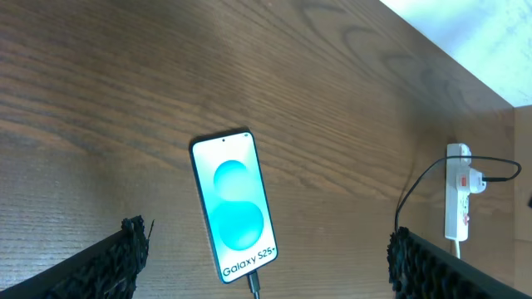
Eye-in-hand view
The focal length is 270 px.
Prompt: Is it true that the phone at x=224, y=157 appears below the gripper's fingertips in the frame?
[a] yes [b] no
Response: b

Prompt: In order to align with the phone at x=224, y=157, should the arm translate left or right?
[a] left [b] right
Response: a

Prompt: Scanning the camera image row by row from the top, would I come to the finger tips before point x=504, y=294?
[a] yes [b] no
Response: a

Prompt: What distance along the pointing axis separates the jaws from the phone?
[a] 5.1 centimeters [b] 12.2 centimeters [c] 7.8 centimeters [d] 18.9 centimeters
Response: d

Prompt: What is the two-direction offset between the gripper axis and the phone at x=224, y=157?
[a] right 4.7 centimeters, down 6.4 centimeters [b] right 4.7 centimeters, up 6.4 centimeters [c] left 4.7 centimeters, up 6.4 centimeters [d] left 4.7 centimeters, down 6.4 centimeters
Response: d

